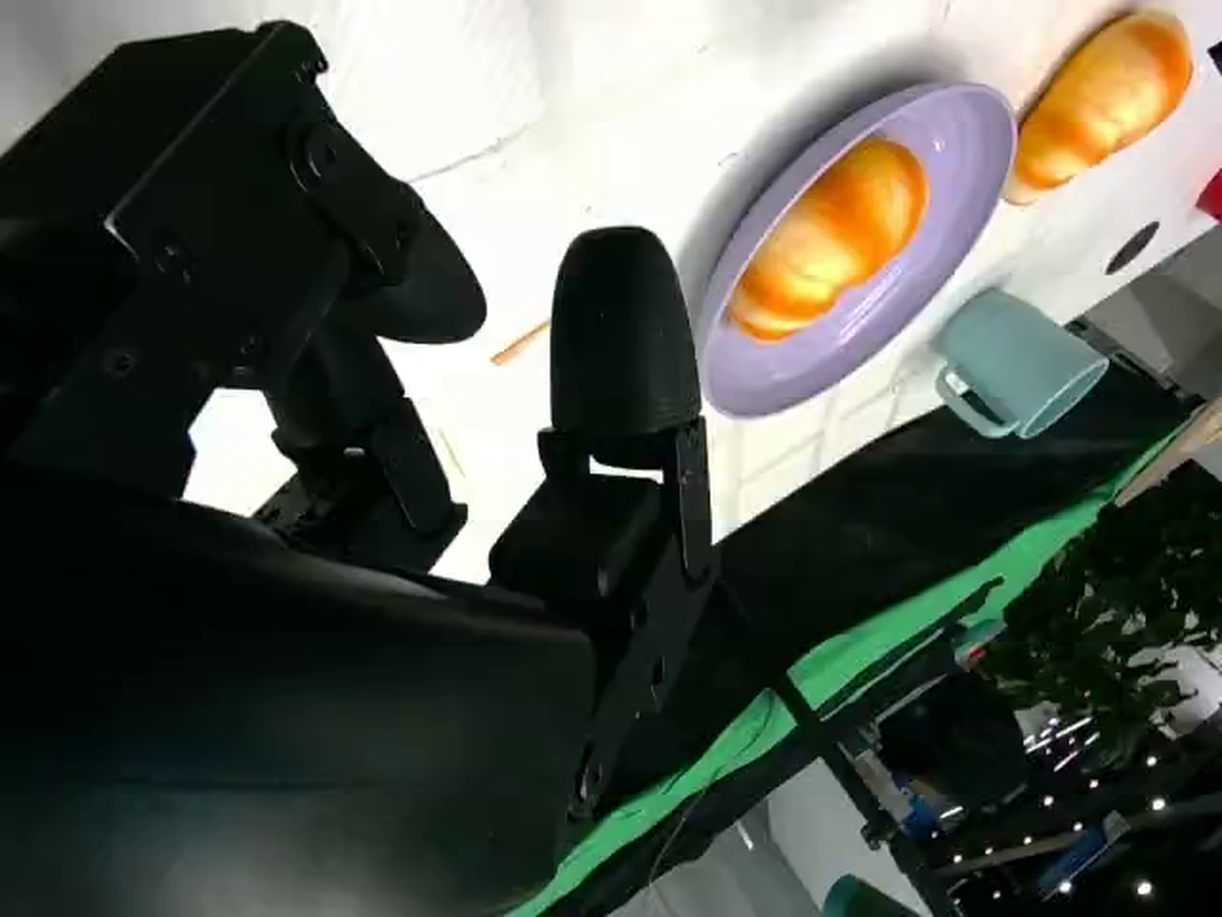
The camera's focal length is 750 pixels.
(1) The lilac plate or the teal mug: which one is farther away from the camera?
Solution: The teal mug.
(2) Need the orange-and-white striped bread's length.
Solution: Approximately 0.103 meters.
